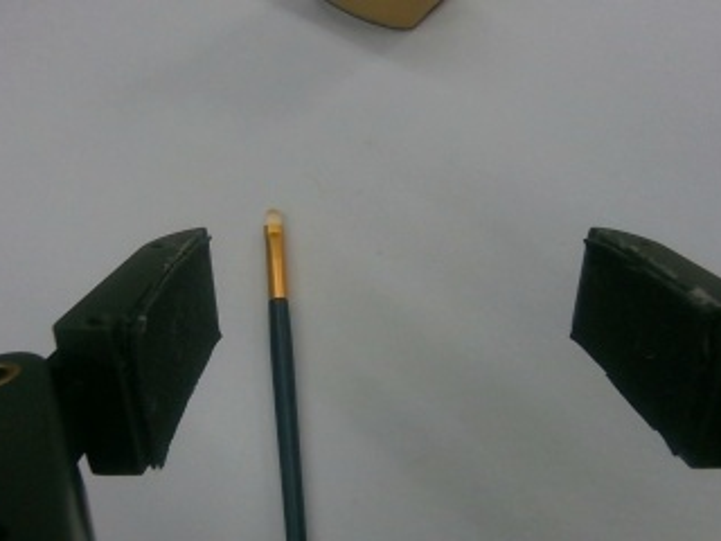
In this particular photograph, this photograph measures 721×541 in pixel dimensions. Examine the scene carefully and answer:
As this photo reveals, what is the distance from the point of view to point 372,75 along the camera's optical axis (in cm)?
25.6

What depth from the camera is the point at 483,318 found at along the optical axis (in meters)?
0.186

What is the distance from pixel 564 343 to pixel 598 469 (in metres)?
0.044

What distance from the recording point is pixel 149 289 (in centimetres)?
7.7

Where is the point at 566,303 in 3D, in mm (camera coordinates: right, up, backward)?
(80, -13, -188)

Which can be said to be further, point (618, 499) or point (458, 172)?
point (458, 172)

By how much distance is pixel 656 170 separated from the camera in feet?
0.717

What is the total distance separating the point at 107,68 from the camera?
0.266 metres

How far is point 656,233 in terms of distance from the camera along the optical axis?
202 millimetres

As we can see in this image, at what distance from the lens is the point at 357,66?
25.9 cm

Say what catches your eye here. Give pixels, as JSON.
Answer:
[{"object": "tan pouch-like cup", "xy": [388, 10]}]

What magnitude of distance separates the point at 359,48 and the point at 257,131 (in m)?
0.078

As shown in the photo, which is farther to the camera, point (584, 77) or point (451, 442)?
point (584, 77)

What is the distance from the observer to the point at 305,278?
7.78 inches

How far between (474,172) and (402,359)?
3.73 inches

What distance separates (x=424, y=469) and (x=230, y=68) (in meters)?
0.221

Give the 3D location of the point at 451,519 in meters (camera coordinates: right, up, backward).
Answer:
(0.029, -0.078, -0.153)

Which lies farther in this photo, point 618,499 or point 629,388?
point 618,499
